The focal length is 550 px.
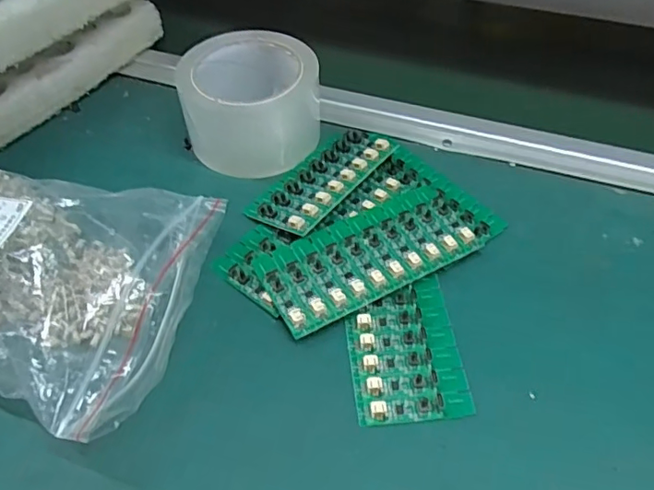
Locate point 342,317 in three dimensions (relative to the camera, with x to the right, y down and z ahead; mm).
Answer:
(9, 43, 327)

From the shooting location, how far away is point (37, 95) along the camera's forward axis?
1.469 ft

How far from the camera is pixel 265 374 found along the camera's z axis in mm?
308

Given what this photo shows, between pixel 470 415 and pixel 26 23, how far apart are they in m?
0.420

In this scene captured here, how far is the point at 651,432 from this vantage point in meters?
0.290

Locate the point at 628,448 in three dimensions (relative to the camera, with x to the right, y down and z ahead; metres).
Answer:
(0.156, 0.105, 0.283)

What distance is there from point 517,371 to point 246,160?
0.799 ft

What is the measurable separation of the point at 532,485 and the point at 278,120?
29.5 centimetres

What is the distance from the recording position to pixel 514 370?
1.022 feet

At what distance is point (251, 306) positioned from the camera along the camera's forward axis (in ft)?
1.108

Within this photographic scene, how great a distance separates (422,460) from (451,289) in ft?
0.368

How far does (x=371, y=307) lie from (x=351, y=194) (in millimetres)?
95

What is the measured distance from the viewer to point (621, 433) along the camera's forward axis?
0.945ft

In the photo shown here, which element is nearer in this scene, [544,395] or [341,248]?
[544,395]

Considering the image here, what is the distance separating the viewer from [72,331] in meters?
0.327

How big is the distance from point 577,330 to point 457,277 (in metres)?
0.077

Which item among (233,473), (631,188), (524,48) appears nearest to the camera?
(233,473)

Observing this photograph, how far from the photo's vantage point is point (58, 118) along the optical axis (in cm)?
47.6

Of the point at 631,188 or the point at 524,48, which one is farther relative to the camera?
the point at 524,48

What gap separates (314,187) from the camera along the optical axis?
0.395 m

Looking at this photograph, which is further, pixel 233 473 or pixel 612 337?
pixel 612 337

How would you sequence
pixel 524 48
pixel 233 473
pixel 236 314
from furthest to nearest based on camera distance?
pixel 524 48 → pixel 236 314 → pixel 233 473

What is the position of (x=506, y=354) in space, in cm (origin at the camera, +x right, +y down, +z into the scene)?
(10.4, 6.3, 31.8)
